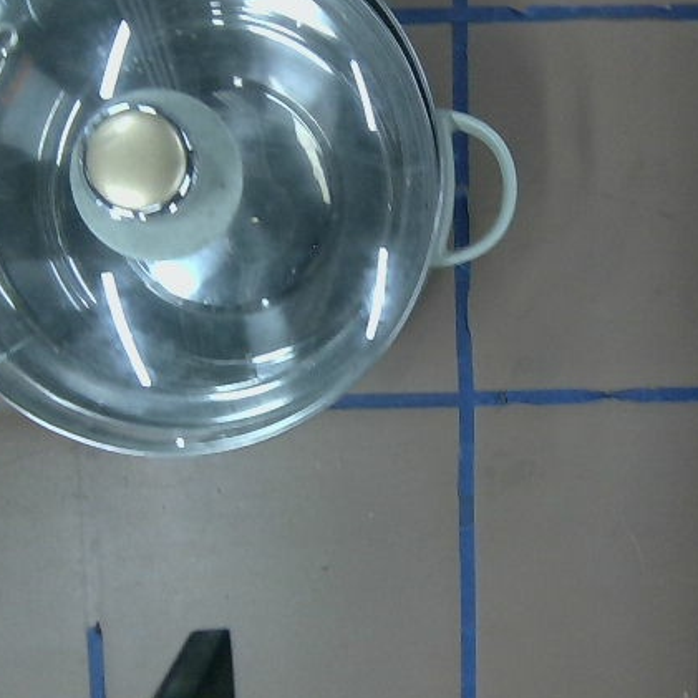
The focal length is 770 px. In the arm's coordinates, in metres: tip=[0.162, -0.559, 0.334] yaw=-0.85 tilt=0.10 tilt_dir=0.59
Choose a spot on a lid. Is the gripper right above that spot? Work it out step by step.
Lid: at (174, 206)
Spot straight below the gripper: (419, 446)
Offset right in the image ≈ -0.097 m
Offset up in the image ≈ 0.118 m
Image right, in the arm's axes = (cos(yaw), sin(yaw)) = (cos(-0.85), sin(-0.85)) = (0.660, -0.751)
Image up, in the arm's axes = (-sin(yaw), cos(yaw)) = (0.751, 0.660)
Move = offset right · image right + offset up · image up = -0.097 · (0.660, -0.751) + 0.118 · (0.751, 0.660) = (0.025, 0.151) m
New position = tip + move = (0.162, -0.559) + (0.025, 0.151) = (0.187, -0.408) m
Distance to move = √(0.025² + 0.151²) = 0.153 m
Lined up (within 0.02 m)? 0.153 ≥ 0.02, so no
